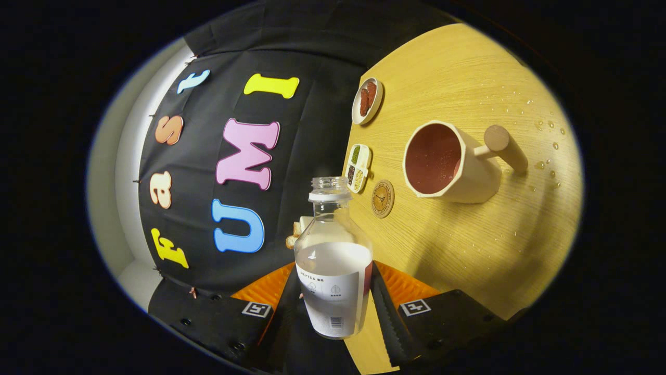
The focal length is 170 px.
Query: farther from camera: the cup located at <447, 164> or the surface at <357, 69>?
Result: the surface at <357, 69>
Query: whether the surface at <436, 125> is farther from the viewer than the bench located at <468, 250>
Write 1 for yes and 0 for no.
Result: 0
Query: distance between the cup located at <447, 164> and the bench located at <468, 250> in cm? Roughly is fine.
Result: roughly 13 cm
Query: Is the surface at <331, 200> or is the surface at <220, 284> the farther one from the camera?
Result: the surface at <220, 284>
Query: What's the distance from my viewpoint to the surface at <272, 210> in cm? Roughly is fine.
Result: roughly 75 cm
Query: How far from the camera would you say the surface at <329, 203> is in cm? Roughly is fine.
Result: roughly 12 cm
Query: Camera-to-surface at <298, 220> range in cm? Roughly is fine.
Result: roughly 78 cm
